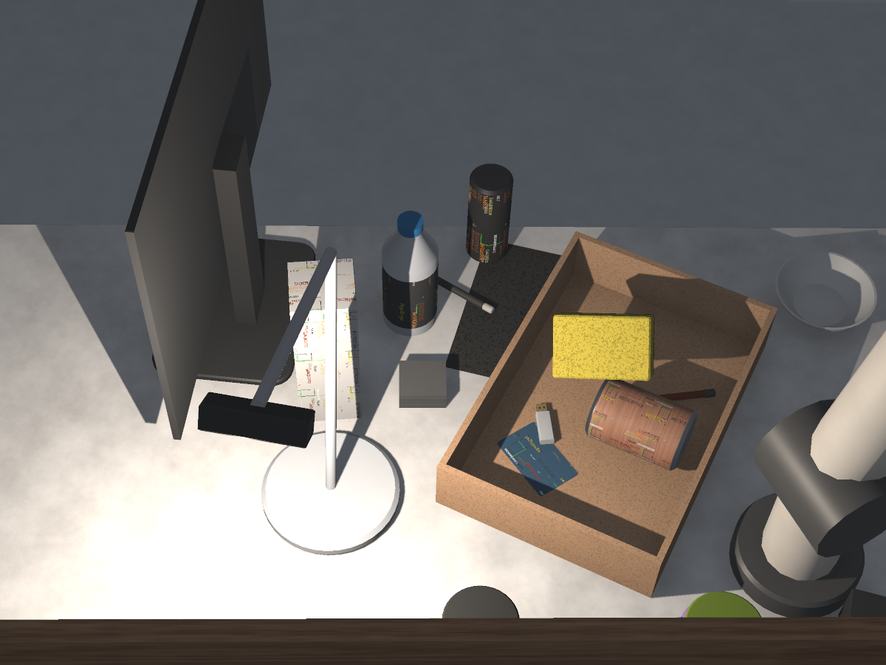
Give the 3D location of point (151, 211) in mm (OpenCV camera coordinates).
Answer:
(-264, -109, 1309)

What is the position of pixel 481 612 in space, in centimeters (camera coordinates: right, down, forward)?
(3.8, 27.2, 139.9)

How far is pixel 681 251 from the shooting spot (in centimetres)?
185.3

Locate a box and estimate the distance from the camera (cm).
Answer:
(314,342), 156.2 cm

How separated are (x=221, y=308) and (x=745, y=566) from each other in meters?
0.695

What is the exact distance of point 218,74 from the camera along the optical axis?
152.9 cm

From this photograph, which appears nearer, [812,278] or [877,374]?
[877,374]

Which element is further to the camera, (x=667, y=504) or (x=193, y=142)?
(x=667, y=504)

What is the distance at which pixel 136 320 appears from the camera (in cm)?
176.7

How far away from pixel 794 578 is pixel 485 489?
0.342 m

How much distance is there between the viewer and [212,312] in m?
1.617

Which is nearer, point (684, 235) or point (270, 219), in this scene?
point (684, 235)

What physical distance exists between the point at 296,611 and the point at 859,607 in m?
0.587

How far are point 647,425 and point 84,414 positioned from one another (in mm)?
650

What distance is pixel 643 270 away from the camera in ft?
5.757

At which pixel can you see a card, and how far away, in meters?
(537, 459), 1.655 meters

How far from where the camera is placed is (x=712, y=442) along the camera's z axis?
1.590 meters

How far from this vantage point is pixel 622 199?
115.65 inches

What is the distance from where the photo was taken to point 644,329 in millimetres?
1605
